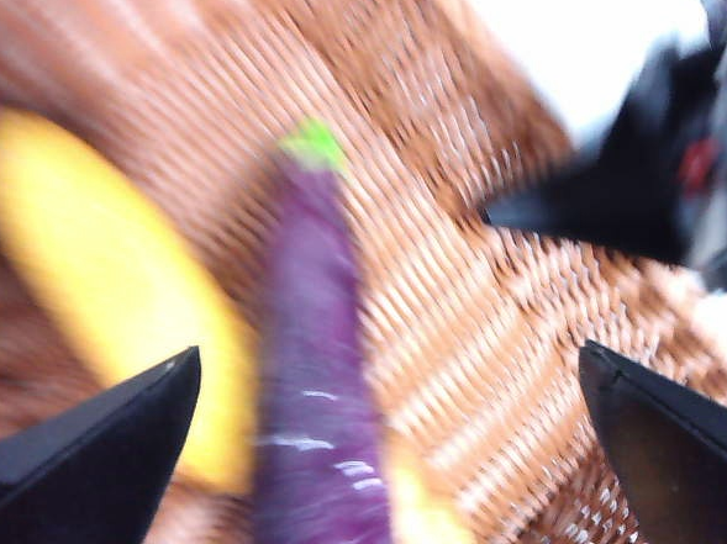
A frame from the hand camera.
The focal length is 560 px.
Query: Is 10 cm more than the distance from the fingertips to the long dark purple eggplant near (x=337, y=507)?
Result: yes
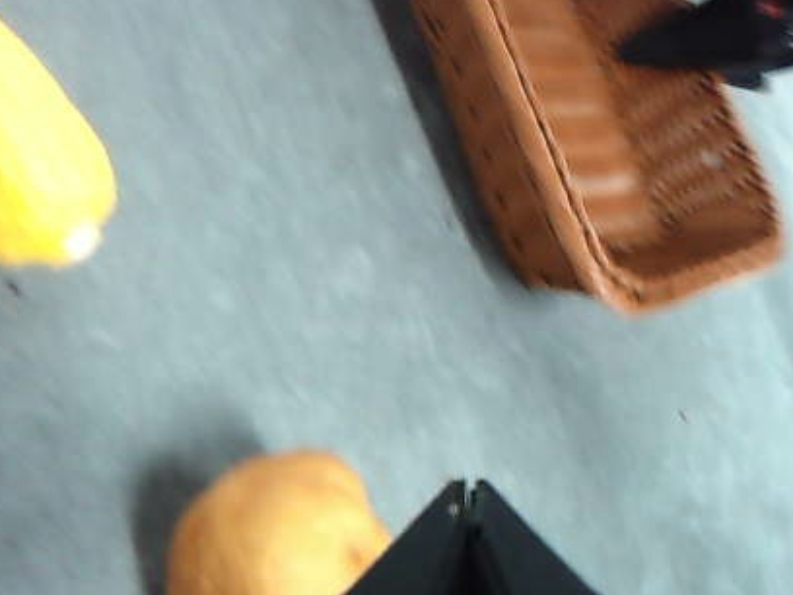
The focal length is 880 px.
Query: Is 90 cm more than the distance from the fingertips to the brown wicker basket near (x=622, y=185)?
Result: yes
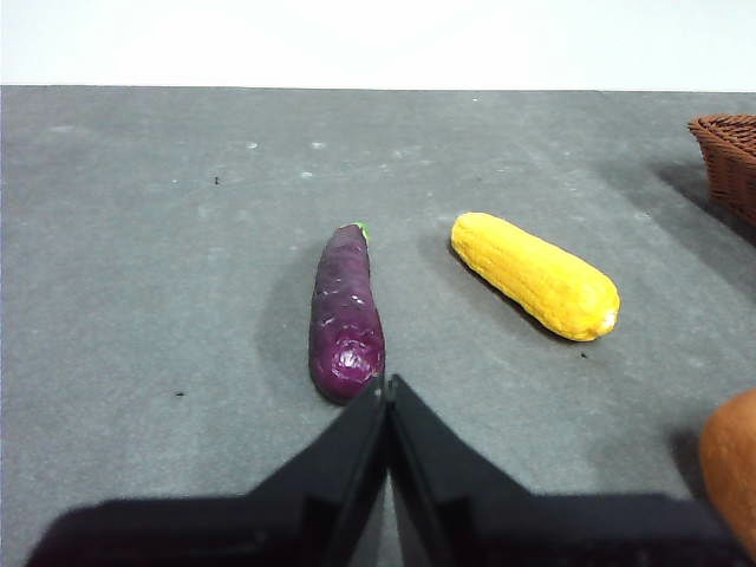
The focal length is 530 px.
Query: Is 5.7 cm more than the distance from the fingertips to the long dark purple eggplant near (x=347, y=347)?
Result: no
